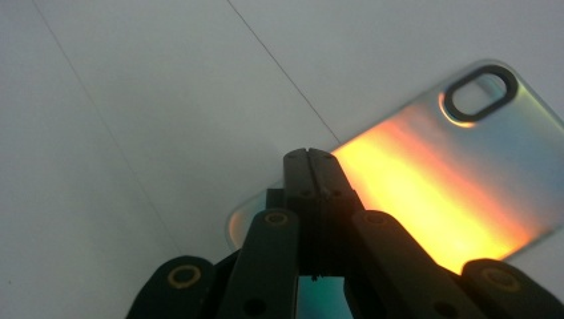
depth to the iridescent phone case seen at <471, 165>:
13.0 cm.
